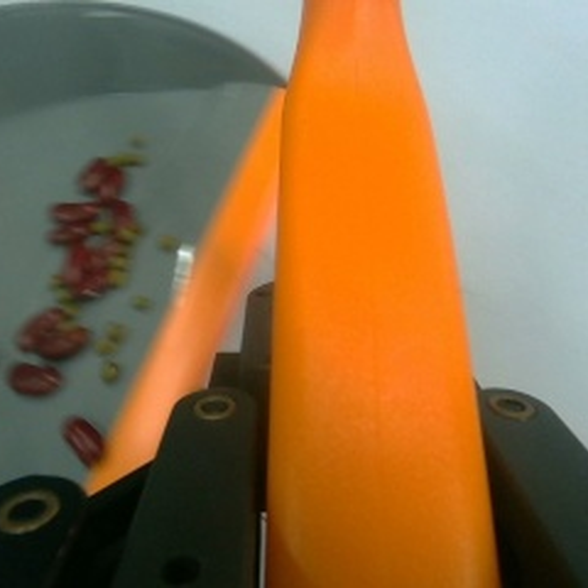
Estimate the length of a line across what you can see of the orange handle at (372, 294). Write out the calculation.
Real size ≈ 2.6 cm
Opposite edges: (275, 294), (459, 294)
Size in the image = 459 − 275 = 184 px
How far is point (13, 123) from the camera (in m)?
0.21
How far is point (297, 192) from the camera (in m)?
0.08
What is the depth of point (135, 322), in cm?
16.6
